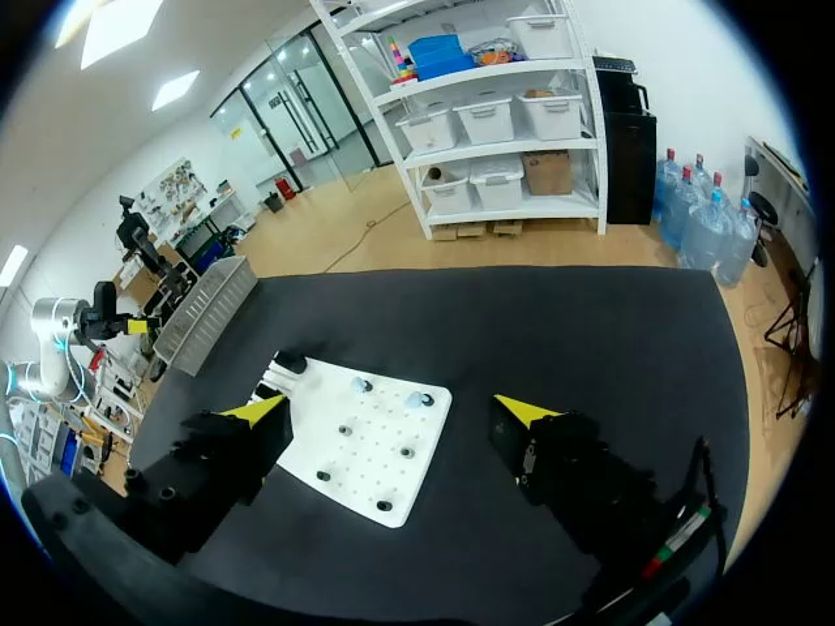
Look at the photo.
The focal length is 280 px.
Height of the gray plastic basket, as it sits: 81 millimeters
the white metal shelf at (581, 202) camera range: 1274 millimeters
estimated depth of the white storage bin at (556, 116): 889 millimeters
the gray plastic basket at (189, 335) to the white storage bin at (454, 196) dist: 1486 millimeters
